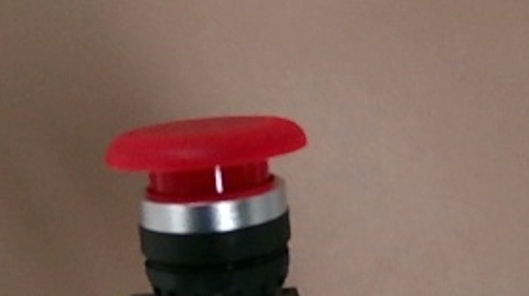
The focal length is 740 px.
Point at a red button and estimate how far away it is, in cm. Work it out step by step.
Location: (209, 159)
Opposite edges: (112, 167), (293, 152)
Size in pixels = √((293 - 112)² + (167 - 152)²) = 182 px
True size ≈ 3.5 cm
Depth = focal length × true size / size in pixels = 740 × 3.5 / 182 = 14.2 cm
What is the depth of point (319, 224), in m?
0.397
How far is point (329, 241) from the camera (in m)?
0.397
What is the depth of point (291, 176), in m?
0.396
